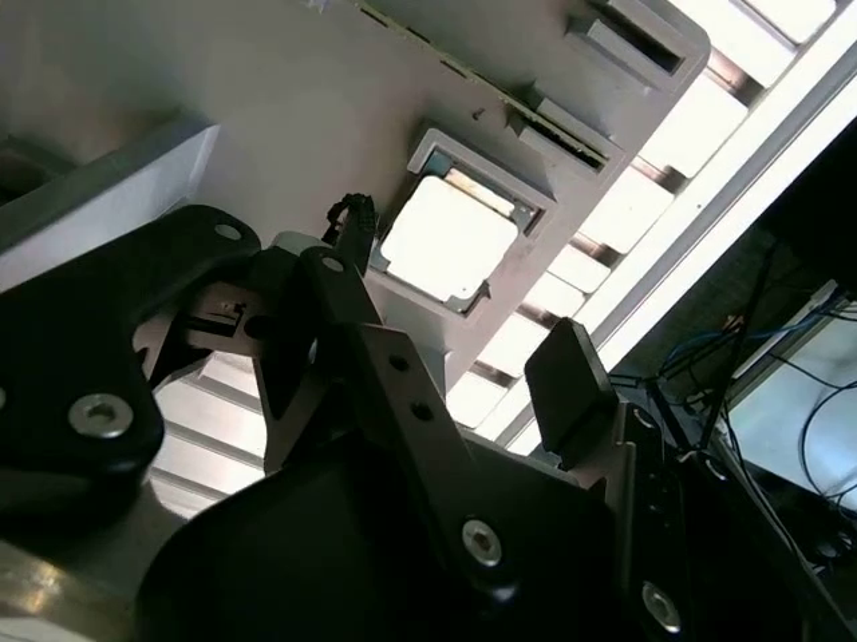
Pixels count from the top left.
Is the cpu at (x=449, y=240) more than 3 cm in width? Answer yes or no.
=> yes
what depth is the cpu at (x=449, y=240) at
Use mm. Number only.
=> 204
